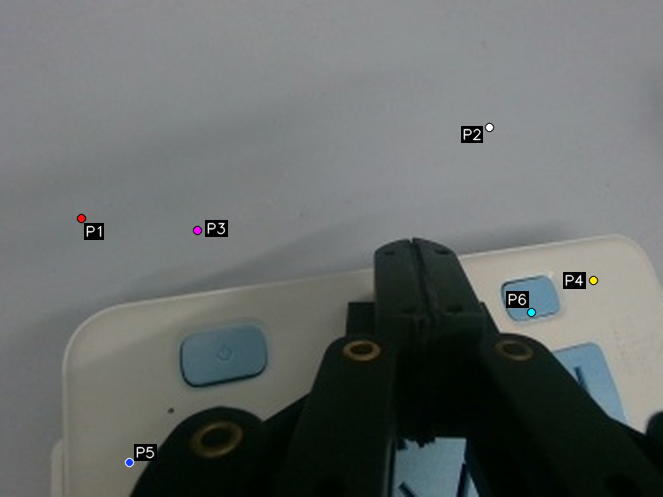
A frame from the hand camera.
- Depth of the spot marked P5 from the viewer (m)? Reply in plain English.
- The camera is 0.094 m from the spot marked P5.
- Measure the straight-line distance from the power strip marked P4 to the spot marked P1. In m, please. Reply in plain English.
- About 0.154 m.
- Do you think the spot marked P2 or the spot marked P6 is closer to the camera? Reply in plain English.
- It's the spot marked P6.
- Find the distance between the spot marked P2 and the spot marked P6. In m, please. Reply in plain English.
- Around 0.091 m.
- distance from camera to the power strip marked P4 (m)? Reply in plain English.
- The depth is 0.129 m.
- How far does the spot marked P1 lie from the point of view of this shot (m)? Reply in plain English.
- Depth: 0.140 m.
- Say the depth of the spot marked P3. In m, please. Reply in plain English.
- I'd estimate 0.145 m.
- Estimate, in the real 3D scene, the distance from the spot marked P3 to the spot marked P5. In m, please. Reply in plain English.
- I'd say 0.071 m.
